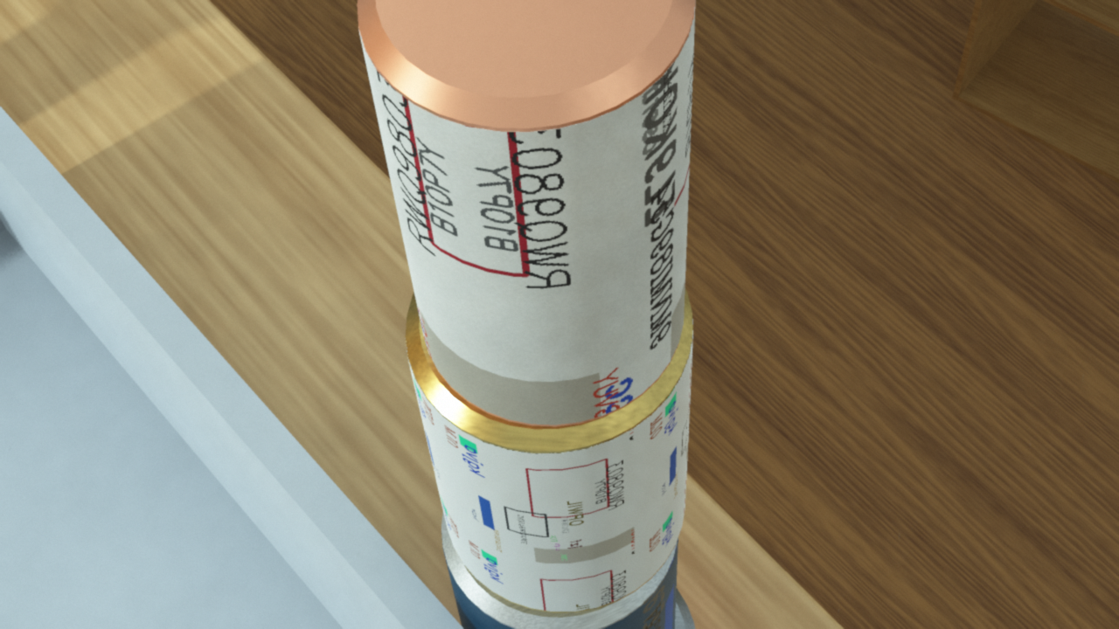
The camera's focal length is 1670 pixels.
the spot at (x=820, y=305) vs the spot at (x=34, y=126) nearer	spot at (x=34, y=126)
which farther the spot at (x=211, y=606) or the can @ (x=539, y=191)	spot at (x=211, y=606)
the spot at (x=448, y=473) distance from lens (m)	0.448
